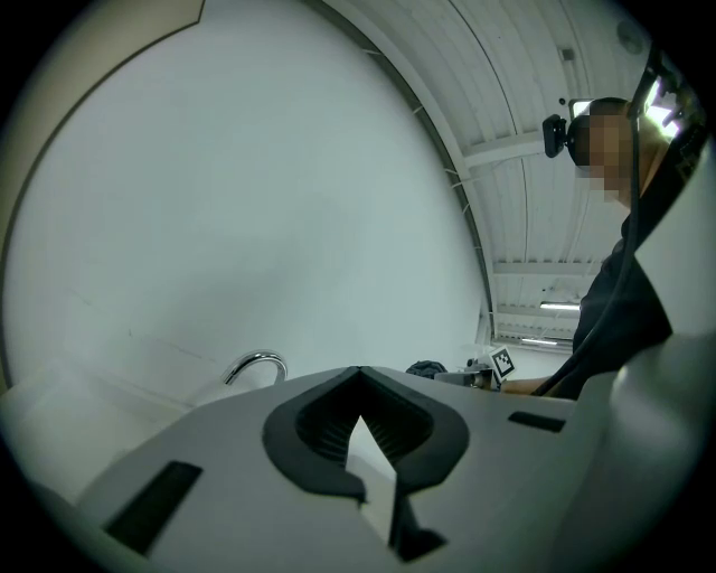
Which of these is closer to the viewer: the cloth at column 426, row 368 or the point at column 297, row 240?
the cloth at column 426, row 368
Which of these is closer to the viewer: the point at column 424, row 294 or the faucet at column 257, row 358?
the faucet at column 257, row 358
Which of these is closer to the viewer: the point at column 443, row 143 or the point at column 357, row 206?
the point at column 357, row 206
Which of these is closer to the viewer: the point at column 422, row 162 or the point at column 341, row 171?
the point at column 341, row 171
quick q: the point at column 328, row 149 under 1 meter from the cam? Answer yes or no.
yes
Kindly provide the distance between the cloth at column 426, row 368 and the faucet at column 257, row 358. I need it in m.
about 0.335 meters
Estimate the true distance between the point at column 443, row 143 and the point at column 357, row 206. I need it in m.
about 1.321 meters
